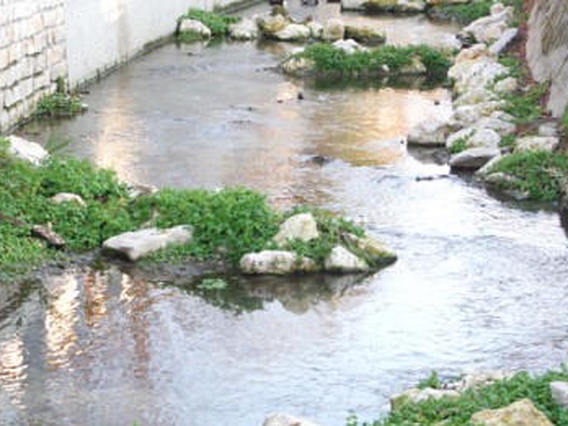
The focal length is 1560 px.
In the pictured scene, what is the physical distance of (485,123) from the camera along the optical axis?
17.8 metres

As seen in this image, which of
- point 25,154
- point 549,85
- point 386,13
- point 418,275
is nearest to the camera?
point 418,275

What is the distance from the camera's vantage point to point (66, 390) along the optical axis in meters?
9.68

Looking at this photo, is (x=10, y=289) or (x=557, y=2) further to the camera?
(x=557, y=2)

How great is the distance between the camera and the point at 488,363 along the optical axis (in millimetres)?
10361

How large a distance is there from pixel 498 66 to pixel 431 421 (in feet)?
44.2

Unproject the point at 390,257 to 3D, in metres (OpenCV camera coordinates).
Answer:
(0.87, 0.36, 12.90)

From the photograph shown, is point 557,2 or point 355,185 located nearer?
point 355,185

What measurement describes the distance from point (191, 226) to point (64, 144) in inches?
147

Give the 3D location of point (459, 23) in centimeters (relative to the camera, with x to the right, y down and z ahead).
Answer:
(322, -348, 2928)

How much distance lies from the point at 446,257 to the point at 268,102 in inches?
309

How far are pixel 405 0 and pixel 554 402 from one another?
23132 mm

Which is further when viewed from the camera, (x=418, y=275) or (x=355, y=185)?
(x=355, y=185)

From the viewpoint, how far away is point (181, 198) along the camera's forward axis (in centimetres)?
1358

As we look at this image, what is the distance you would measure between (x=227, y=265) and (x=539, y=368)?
10.7 feet

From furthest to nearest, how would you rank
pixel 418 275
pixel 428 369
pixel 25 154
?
pixel 25 154
pixel 418 275
pixel 428 369

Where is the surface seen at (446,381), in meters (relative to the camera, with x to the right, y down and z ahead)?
(1.03, 1.06, 9.94)

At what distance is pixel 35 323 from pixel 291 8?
2062 cm

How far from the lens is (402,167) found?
657 inches

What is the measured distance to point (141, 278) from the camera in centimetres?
1231

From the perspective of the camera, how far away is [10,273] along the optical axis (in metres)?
12.2

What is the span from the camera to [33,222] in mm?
13190

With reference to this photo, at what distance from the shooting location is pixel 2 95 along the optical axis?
56.1 feet
